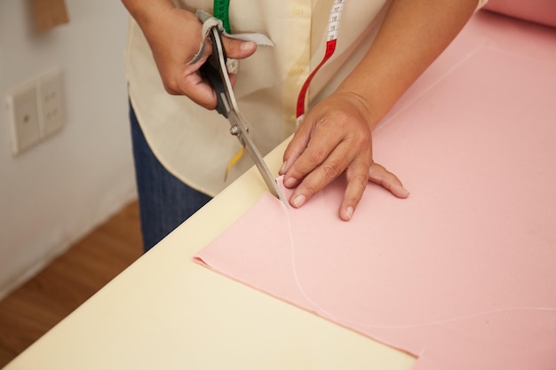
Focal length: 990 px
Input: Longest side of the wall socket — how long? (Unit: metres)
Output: 0.17
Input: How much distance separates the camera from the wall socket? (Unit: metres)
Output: 1.82
